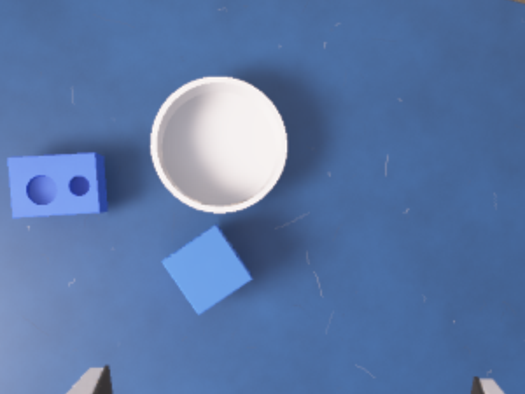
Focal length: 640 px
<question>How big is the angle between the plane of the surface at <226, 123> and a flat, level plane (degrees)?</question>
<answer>~0 degrees</answer>
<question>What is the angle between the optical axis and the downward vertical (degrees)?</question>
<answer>~4 degrees</answer>
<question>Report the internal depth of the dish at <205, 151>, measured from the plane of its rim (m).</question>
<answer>~0.033m</answer>
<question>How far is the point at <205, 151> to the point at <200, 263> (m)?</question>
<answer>~0.101m</answer>
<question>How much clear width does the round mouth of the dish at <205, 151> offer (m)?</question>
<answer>~0.097m</answer>
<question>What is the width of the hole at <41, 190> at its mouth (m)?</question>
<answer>~0.023m</answer>
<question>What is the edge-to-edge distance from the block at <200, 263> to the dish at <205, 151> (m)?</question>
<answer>~0.010m</answer>
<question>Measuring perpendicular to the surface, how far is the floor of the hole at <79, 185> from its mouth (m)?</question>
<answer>~0.012m</answer>
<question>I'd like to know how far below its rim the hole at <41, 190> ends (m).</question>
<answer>~0.008m</answer>
